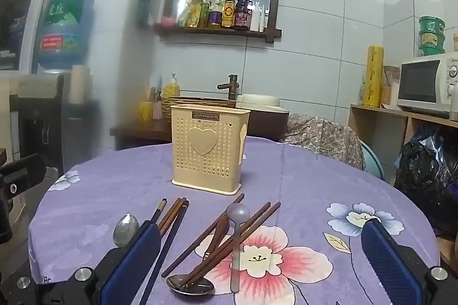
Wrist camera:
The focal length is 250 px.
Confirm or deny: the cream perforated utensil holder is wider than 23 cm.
No
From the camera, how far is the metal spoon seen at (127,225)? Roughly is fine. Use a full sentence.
The range from the camera to the metal spoon seen at (127,225) is 27 cm.
